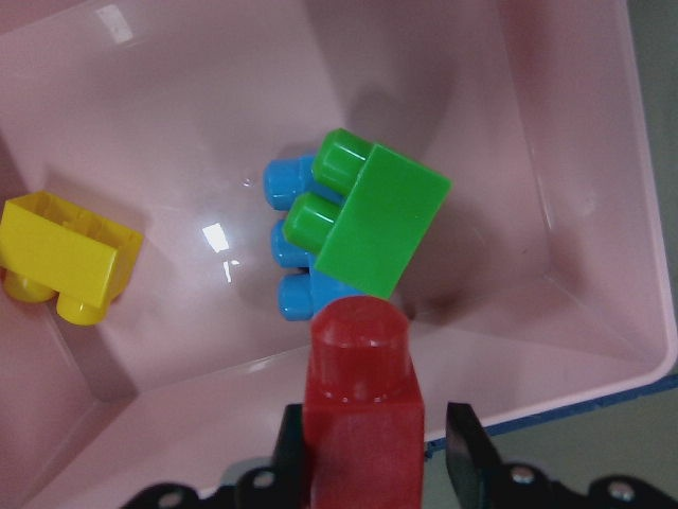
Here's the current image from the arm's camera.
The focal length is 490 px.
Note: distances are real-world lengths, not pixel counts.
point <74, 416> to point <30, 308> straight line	7.1cm.
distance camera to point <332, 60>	26.3cm.
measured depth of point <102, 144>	27.8cm.
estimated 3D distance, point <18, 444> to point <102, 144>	16.7cm.
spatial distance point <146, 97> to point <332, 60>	10.3cm.
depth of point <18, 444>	25.8cm.
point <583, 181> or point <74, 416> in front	Point <583, 181>.
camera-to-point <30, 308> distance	29.2cm.
